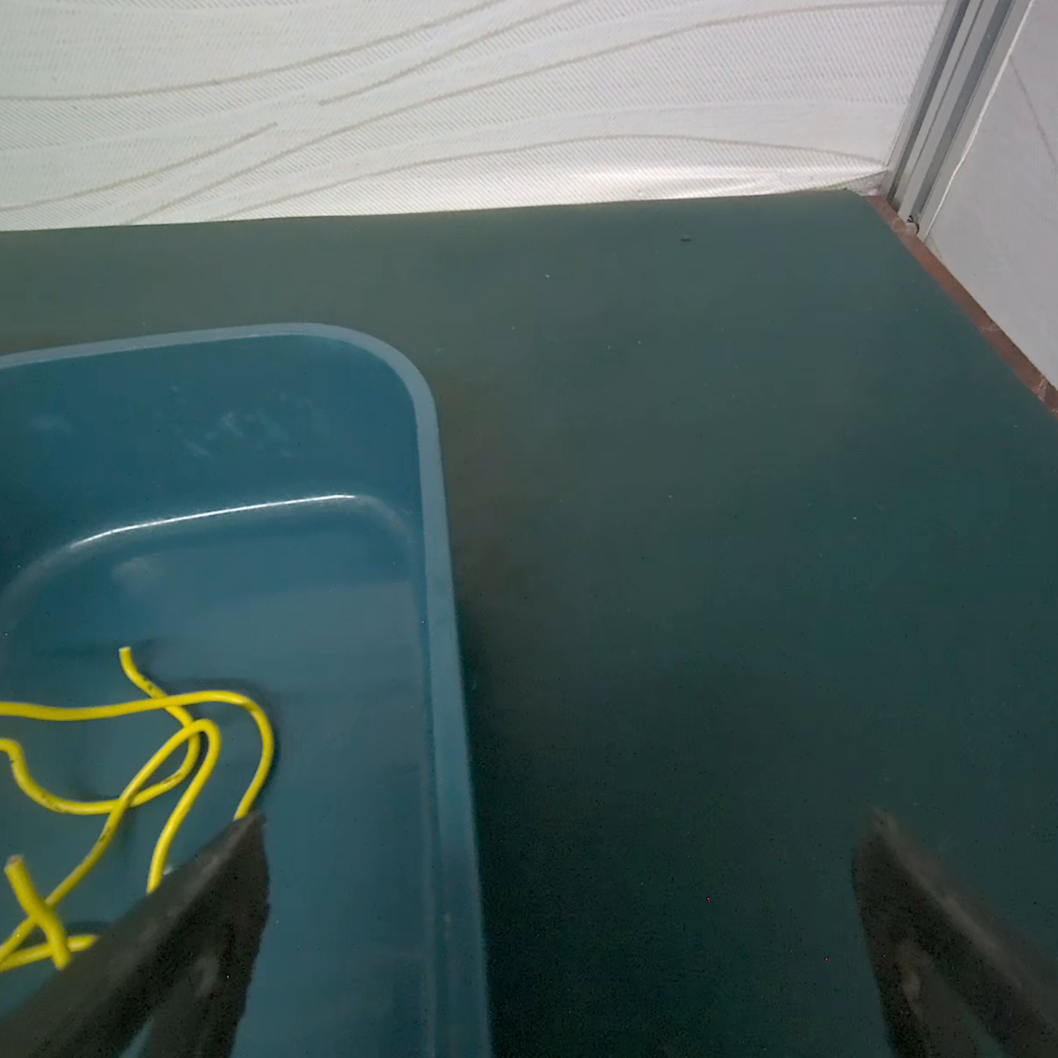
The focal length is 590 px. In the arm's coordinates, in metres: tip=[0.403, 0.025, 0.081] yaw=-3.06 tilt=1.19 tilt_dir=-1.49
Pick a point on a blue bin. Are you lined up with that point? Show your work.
Blue bin: pixel (183, 497)
Going straight down, the gripper lands at: (556, 924)
Error right in the picture ≈ -0.131 m
Error up in the picture ≈ 0.119 m
Picture right, in the arm's axes = (cos(yaw), sin(yaw)) = (cos(-3.06), sin(-3.06)) = (-0.997, -0.082)
Picture up, in the arm's axes = (-sin(yaw), cos(yaw)) = (0.082, -0.997)
Move = error right × picture right + error up × picture up = -0.131 × (-0.997, -0.082) + 0.119 × (0.082, -0.997) = (0.140, -0.108) m
New position = tip + move = (0.403, 0.025) + (0.140, -0.108) = (0.543, -0.083) m
Distance to move = √(0.140² + (-0.108)²) = 0.177 m
Lined up (within 0.02 m)? 0.177 ≥ 0.02, so no
